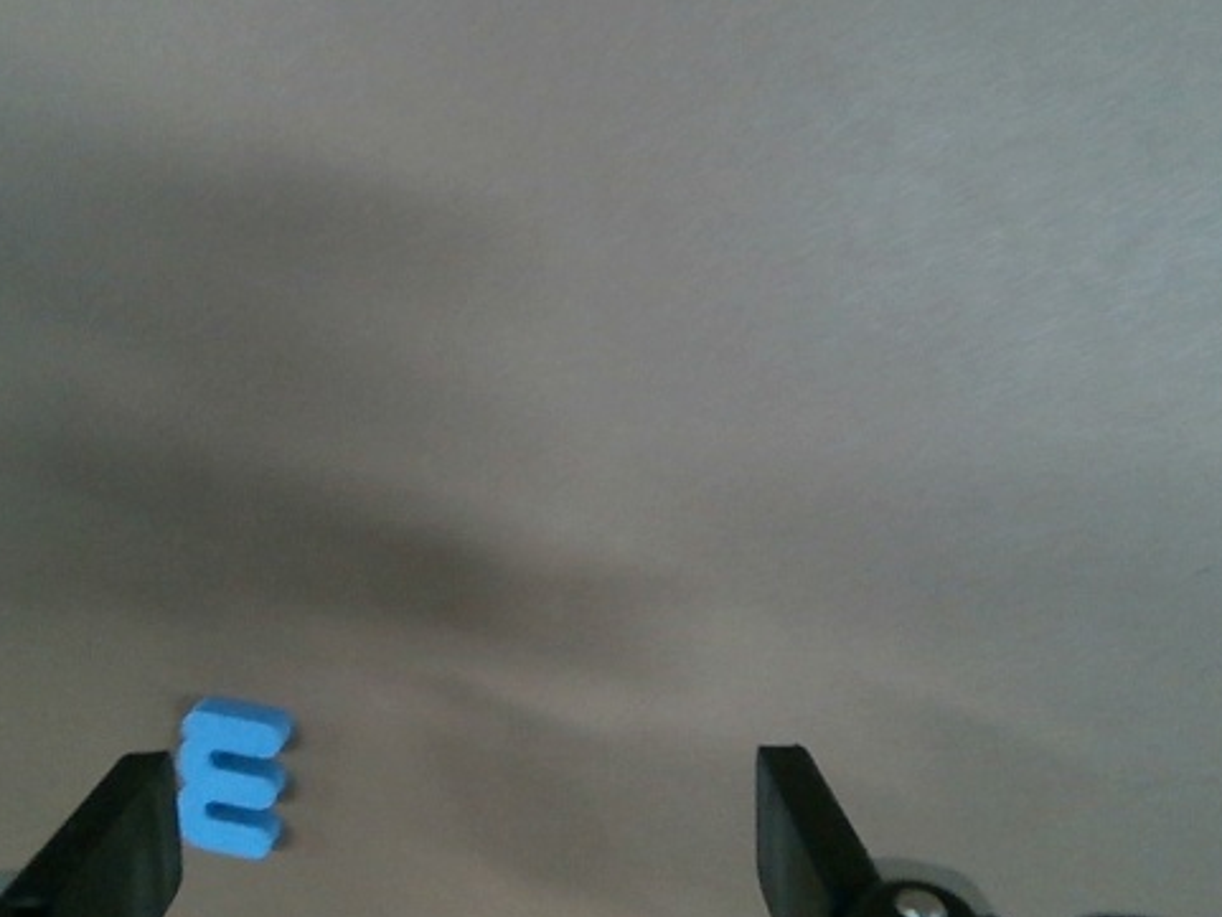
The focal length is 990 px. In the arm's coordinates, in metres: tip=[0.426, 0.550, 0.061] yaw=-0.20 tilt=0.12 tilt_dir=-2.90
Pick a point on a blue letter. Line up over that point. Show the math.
Blue letter: pixel (227, 776)
Where the gripper would land: (515, 618)
Gap right in the image ≈ -0.067 m
Gap up in the image ≈ -0.038 m
Image right, in the arm's axes = (cos(yaw), sin(yaw)) = (cos(-0.20), sin(-0.20)) = (0.980, -0.199)
Image up, in the arm's axes = (-sin(yaw), cos(yaw)) = (0.199, 0.980)
Move = gap right × image right + gap up × image up = -0.067 × (0.980, -0.199) + (-0.038) × (0.199, 0.980) = (-0.073, -0.024) m
New position = tip + move = (0.426, 0.550) + (-0.073, -0.024) = (0.353, 0.526) m
Distance to move = √((-0.073)² + (-0.024)²) = 0.077 m
Lined up before the move (within 0.02 m)? 0.077 ≥ 0.02, so no
